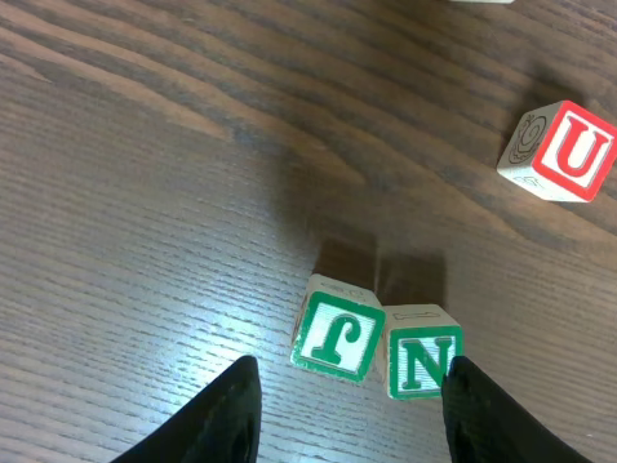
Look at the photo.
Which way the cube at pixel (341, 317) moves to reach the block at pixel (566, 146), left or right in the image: right.
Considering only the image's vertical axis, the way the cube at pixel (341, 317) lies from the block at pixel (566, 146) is down.
